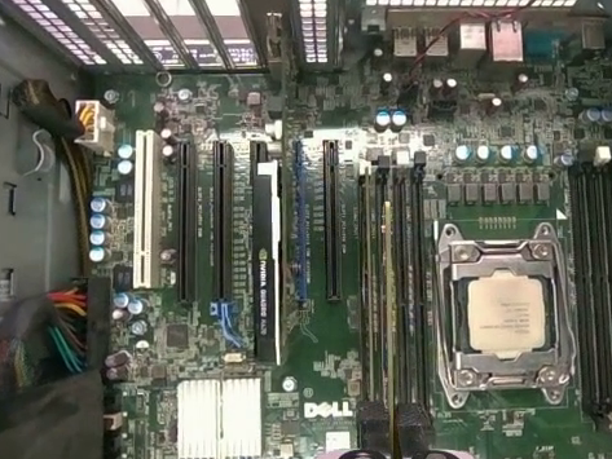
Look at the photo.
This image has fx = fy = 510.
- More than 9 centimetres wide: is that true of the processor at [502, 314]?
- No
